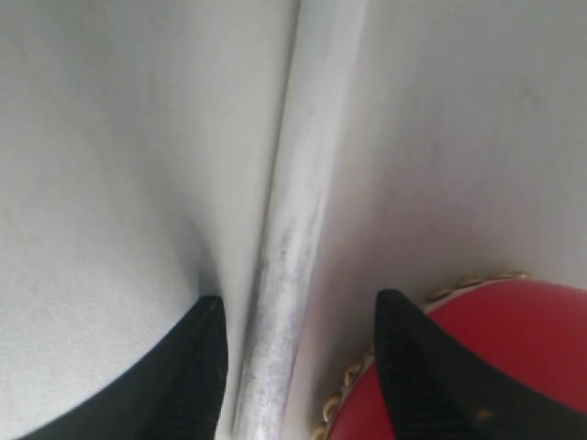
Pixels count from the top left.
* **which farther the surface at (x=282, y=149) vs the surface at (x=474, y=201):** The surface at (x=474, y=201)
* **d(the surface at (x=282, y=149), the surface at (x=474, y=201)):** 7.3 cm
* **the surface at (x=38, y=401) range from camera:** 11.3 cm
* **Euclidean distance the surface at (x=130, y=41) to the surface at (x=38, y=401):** 8.9 cm
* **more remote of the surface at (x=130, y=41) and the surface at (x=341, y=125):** The surface at (x=341, y=125)
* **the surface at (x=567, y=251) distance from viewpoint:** 17.9 cm
